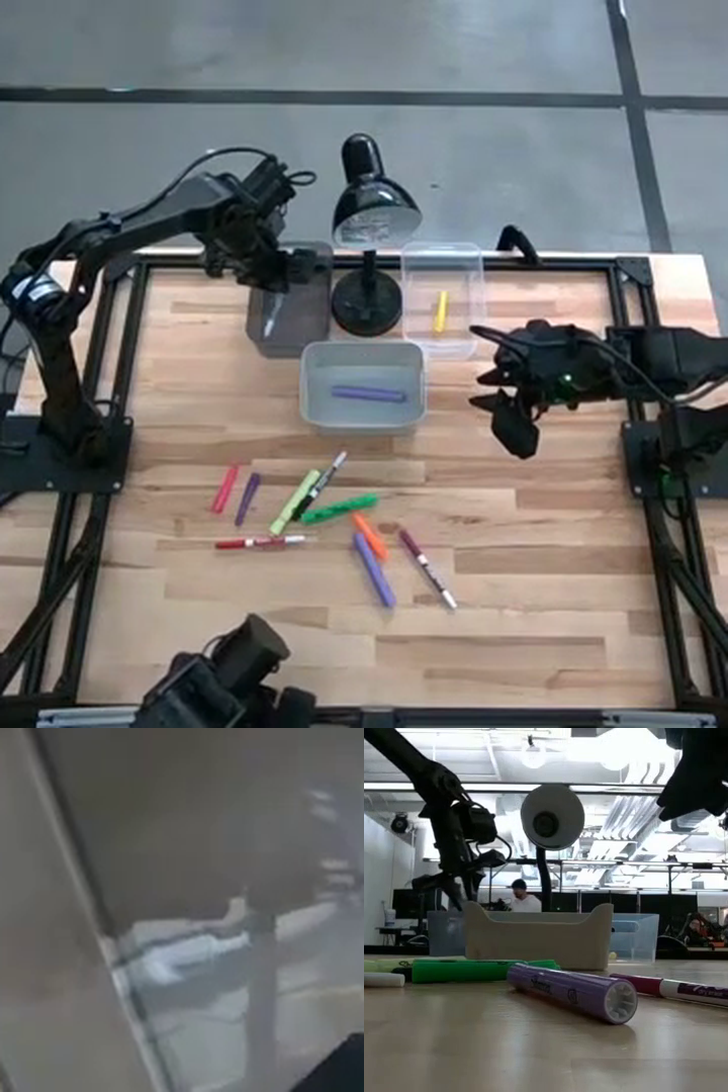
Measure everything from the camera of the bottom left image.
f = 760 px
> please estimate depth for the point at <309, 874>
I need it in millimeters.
179 millimeters
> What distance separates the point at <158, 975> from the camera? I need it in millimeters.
183 millimeters
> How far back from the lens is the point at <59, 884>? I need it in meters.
0.178 meters
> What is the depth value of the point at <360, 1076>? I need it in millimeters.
86 millimeters
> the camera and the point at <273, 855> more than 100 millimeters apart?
yes
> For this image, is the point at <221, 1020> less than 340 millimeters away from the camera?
yes
